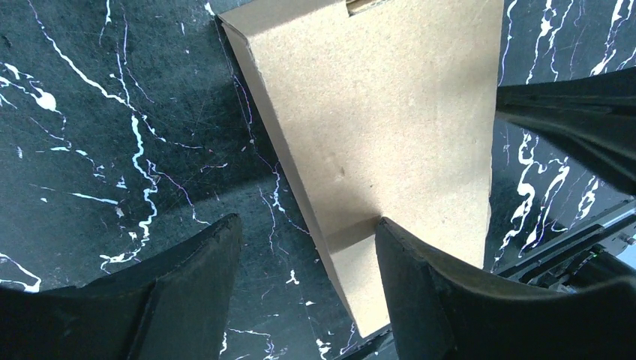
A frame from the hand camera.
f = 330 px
Q1. How far would the fingers have to move in a straight line to touch the cardboard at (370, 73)?
A1. about 7.3 centimetres

